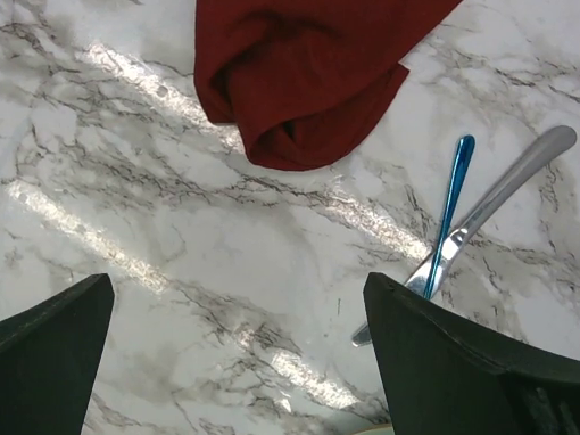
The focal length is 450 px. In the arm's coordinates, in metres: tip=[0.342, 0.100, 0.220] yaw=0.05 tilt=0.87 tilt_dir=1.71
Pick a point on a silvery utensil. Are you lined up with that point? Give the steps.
Silvery utensil: pixel (524, 166)
Going straight down, the gripper lands at: (272, 249)
Offset right in the image ≈ 0.190 m
Offset up in the image ≈ 0.062 m
Image right, in the arm's axes = (cos(yaw), sin(yaw)) = (cos(0.05), sin(0.05)) = (0.999, 0.050)
Image up, in the arm's axes = (-sin(yaw), cos(yaw)) = (-0.050, 0.999)
Move = offset right × image right + offset up × image up = 0.190 × (0.999, 0.050) + 0.062 × (-0.050, 0.999) = (0.187, 0.071) m
New position = tip + move = (0.342, 0.100) + (0.187, 0.071) = (0.529, 0.171) m
Length of the move = √(0.187² + 0.071²) = 0.200 m
Lined up (within 0.02 m)? 0.200 ≥ 0.02, so no
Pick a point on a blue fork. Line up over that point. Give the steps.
Blue fork: pixel (460, 178)
Going straight down, the gripper lands at: (272, 249)
Offset right in the image ≈ 0.142 m
Offset up in the image ≈ 0.054 m
Image right, in the arm's axes = (cos(yaw), sin(yaw)) = (cos(0.05), sin(0.05)) = (0.999, 0.050)
Image up, in the arm's axes = (-sin(yaw), cos(yaw)) = (-0.050, 0.999)
Move = offset right × image right + offset up × image up = 0.142 × (0.999, 0.050) + 0.054 × (-0.050, 0.999) = (0.139, 0.061) m
New position = tip + move = (0.342, 0.100) + (0.139, 0.061) = (0.481, 0.161) m
Length of the move = √(0.139² + 0.061²) = 0.152 m
Lined up to begin with (within 0.02 m)? 0.152 ≥ 0.02, so no
